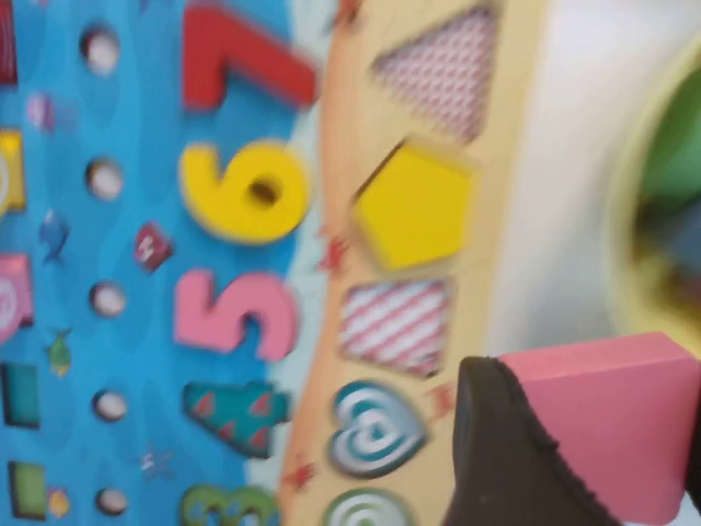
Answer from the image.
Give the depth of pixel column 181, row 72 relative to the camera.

Approx. 0.197 metres

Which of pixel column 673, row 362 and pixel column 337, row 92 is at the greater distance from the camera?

Pixel column 337, row 92

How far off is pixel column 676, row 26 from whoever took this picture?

Approx. 0.184 metres

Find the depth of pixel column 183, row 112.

Approx. 0.200 metres

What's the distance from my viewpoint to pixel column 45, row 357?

Approx. 0.233 metres

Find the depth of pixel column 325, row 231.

Approx. 0.209 metres

